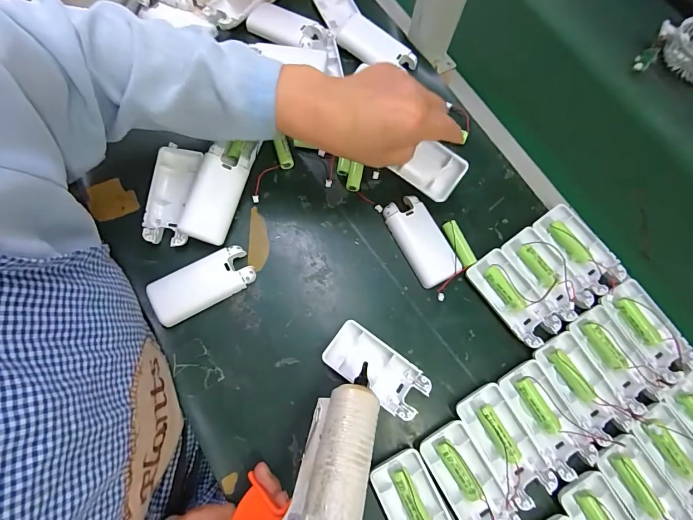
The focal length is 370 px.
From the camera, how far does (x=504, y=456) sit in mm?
319

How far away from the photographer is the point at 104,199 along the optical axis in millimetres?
374

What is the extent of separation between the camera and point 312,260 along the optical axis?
0.370 metres

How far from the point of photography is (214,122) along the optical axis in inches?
12.00

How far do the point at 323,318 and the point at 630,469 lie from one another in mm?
294

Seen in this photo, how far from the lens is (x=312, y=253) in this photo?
37.2 centimetres

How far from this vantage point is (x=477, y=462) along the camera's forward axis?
0.316 meters

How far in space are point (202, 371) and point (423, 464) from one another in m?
0.208

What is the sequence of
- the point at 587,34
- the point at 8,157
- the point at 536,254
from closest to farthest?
the point at 8,157 → the point at 536,254 → the point at 587,34

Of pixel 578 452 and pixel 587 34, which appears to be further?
pixel 587 34

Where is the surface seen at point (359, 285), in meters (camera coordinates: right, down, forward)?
(0.013, 0.026, 0.366)

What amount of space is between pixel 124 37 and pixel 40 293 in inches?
7.92

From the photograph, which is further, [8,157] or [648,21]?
[648,21]

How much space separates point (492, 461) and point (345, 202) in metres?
0.274

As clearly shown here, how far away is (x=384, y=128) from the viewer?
29.1 cm

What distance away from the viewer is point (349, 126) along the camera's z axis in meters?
0.291

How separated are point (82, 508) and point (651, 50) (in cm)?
71.4

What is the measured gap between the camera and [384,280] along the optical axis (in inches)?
14.49

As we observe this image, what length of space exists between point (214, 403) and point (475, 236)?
30.0 centimetres

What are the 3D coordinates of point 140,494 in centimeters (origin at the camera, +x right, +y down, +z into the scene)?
(-14.1, 16.1, 25.3)

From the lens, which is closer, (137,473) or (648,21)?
(137,473)

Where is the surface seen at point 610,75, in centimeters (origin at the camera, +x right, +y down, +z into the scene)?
(34.3, -23.9, 48.1)

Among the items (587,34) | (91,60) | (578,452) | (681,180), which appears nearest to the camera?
(91,60)
